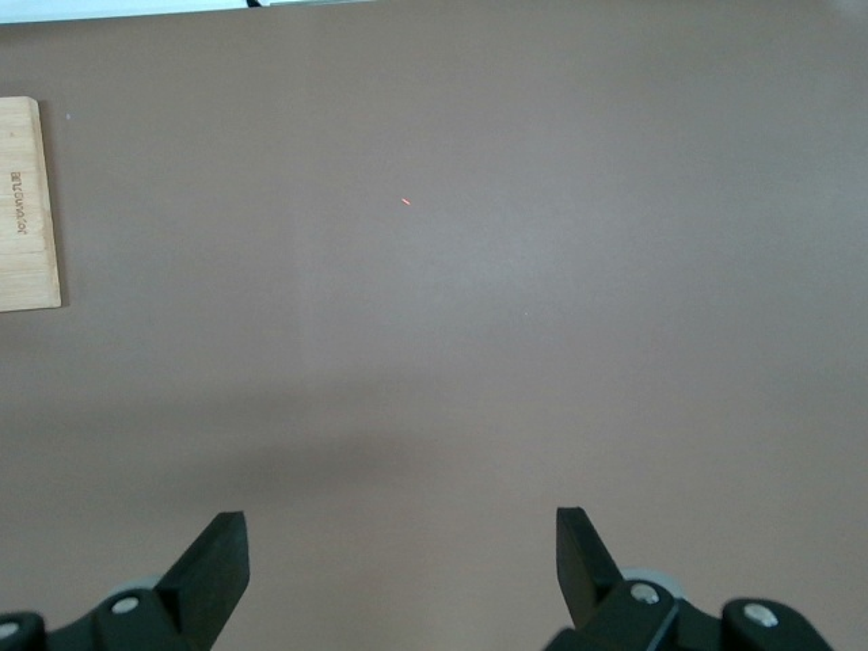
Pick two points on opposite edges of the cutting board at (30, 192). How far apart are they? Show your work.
Physical span: about 24.0 cm
Endpoints: (30, 98), (30, 308)
Apparent span = 308 - 98 = 210 px
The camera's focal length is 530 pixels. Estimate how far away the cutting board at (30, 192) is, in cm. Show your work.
Distance from the camera = focal length * physical span / apparent span = 530 * 24.0 / 210 = 60.6 cm
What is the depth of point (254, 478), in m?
0.634
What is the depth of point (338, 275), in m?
0.627
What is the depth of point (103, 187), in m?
0.613
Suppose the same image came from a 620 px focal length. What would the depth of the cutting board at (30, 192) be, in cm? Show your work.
Distance from the camera = focal length * physical span / apparent span = 620 * 24.0 / 210 = 70.9 cm
